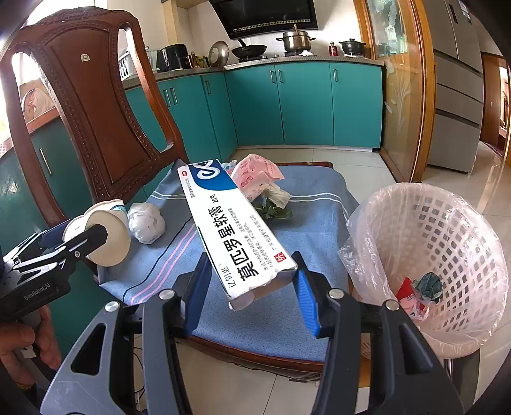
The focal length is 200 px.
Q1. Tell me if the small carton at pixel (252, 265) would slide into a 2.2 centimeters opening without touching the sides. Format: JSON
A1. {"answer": false}

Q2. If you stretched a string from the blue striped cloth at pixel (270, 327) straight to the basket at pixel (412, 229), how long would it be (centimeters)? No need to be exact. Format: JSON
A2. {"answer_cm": 30}

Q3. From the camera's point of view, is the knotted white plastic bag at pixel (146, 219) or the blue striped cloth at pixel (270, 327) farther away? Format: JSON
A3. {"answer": "knotted white plastic bag"}

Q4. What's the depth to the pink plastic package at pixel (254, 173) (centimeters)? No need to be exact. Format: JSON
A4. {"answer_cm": 30}

